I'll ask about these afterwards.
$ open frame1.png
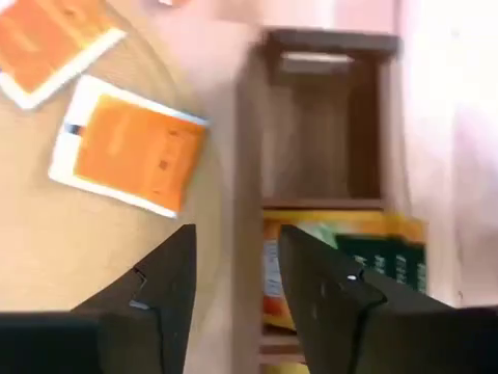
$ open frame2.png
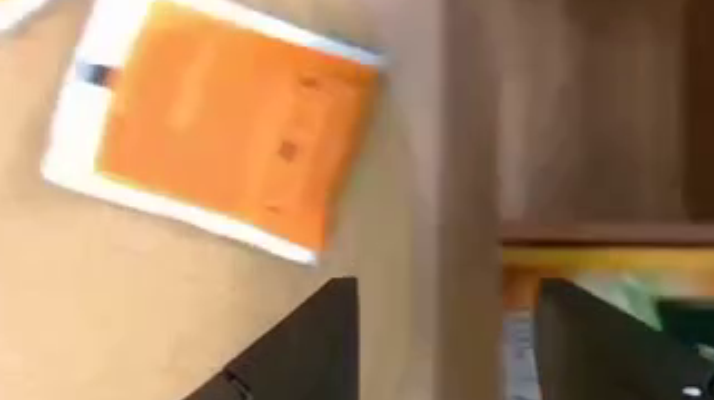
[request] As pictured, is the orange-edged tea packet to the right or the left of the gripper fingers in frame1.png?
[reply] left
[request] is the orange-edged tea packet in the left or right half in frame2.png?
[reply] left
